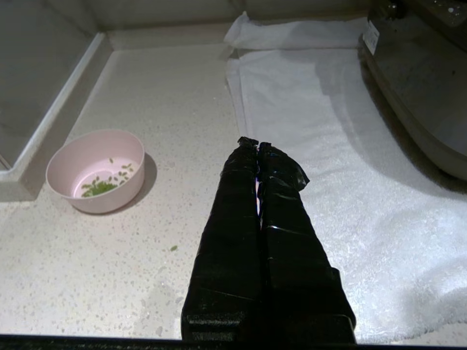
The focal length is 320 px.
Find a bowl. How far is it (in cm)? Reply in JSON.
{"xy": [96, 170], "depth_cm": 43.0}
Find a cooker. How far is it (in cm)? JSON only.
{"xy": [447, 97], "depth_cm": 30.0}
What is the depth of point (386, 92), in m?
0.414
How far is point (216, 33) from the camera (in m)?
0.649
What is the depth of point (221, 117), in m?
0.493
